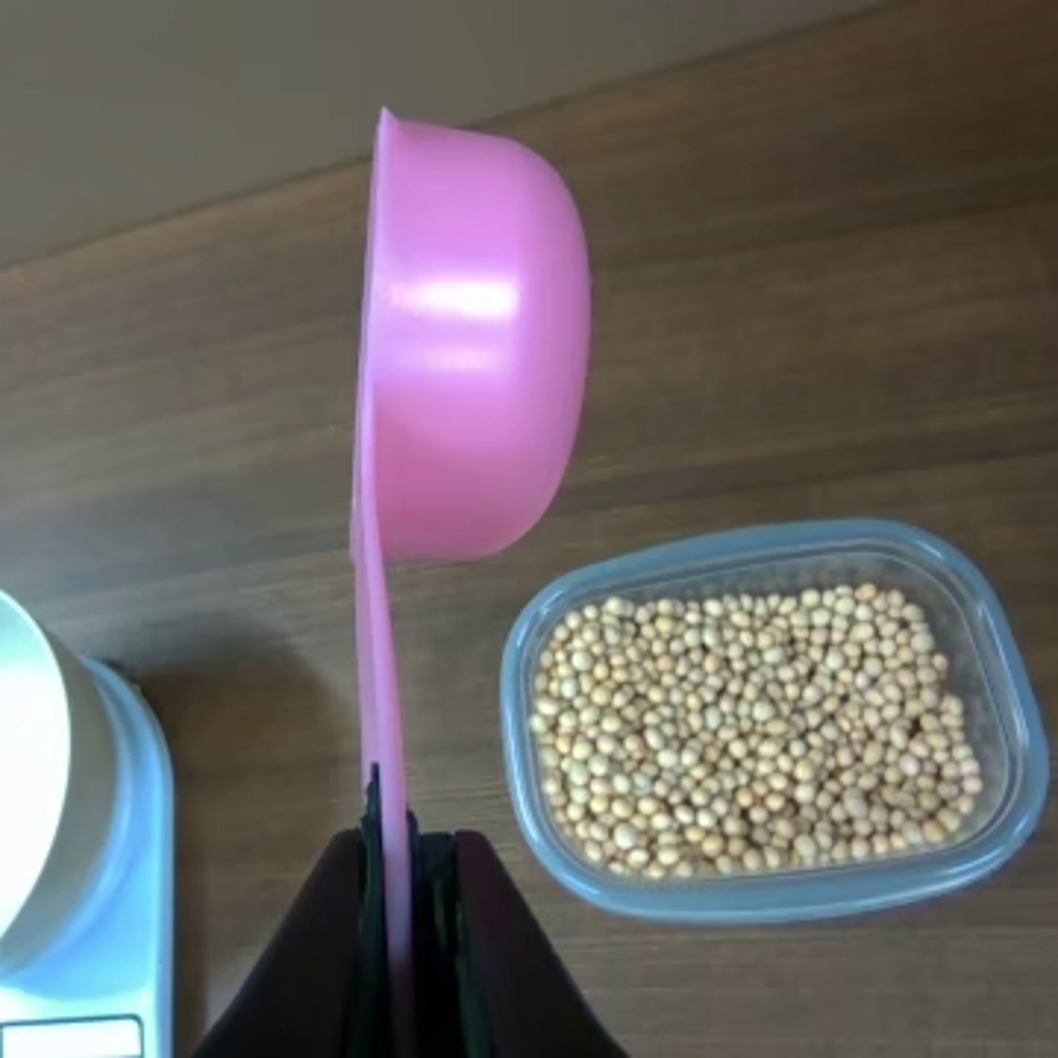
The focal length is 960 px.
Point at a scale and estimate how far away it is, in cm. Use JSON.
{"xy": [80, 1003], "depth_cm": 38.3}
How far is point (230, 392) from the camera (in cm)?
50.4
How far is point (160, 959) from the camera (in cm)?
38.4
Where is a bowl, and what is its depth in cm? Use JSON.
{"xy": [792, 556], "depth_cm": 32.3}
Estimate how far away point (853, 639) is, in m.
0.34
